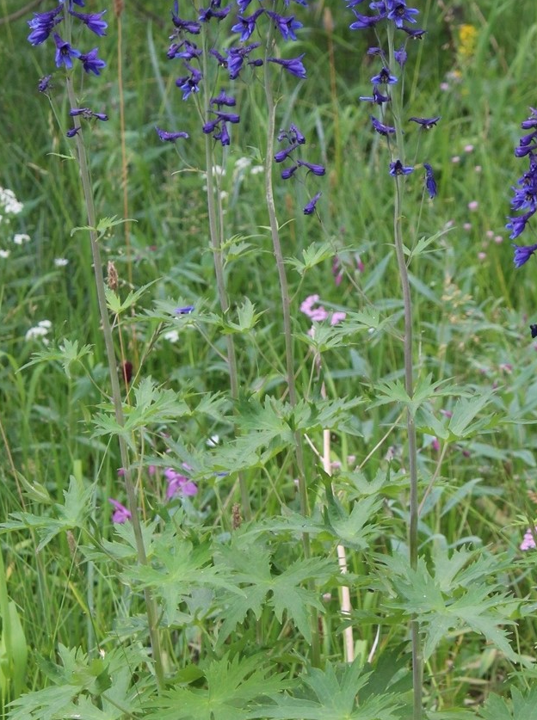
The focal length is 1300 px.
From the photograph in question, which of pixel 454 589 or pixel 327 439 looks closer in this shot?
pixel 454 589

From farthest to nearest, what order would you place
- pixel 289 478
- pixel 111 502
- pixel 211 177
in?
pixel 289 478 > pixel 111 502 > pixel 211 177

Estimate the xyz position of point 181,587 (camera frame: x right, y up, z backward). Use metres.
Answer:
(-0.13, -0.33, -1.93)

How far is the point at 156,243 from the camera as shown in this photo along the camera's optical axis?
4347mm

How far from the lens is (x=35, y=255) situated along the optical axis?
426cm

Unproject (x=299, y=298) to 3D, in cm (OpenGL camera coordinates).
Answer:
(10, 19, -414)

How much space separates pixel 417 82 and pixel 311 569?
3507 millimetres

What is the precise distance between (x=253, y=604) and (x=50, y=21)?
3.32 feet

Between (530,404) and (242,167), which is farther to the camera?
(242,167)

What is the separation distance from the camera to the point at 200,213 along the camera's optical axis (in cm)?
416

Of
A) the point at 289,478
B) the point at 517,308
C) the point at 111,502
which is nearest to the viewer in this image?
the point at 111,502

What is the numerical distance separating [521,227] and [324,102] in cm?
319

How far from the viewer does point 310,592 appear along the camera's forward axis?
209cm

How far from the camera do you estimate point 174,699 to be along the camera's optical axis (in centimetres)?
200

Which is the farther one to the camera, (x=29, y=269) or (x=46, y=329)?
(x=29, y=269)

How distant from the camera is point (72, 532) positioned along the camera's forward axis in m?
2.94

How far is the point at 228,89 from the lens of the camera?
5.04 metres

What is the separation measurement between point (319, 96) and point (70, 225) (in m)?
1.55

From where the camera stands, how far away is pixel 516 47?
5351mm

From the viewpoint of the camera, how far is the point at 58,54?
2137 millimetres

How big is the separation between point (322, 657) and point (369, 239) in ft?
6.61

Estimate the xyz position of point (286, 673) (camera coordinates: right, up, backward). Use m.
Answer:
(0.03, -0.53, -2.24)

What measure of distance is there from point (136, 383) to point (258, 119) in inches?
62.7
